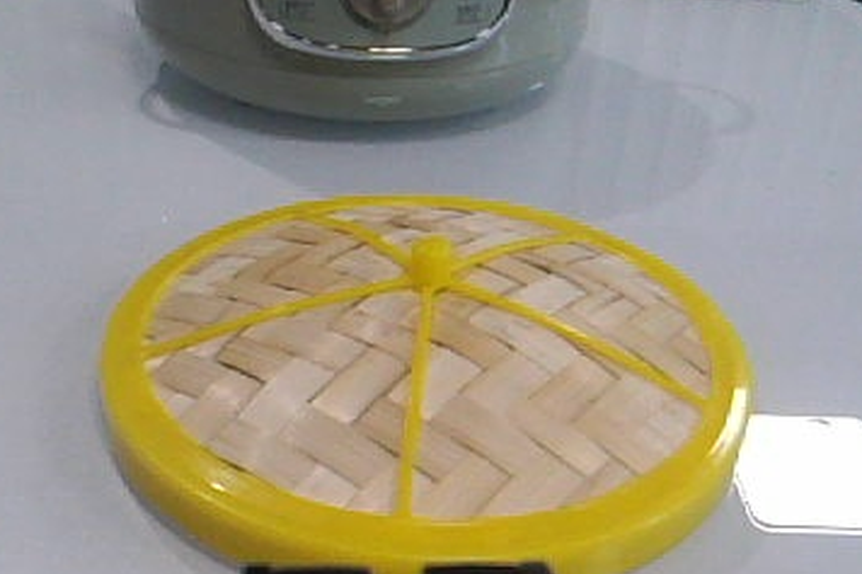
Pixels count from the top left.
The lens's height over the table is 0.242 meters.
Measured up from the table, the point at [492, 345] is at 0.037 meters.
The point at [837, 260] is 0.000 meters above the table.
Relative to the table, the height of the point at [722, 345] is 0.021 meters.
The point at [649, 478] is 0.022 meters above the table.
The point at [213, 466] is 0.021 meters above the table.
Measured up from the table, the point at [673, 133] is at 0.000 meters.
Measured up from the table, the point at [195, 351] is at 0.025 meters.
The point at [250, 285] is 0.030 meters above the table.
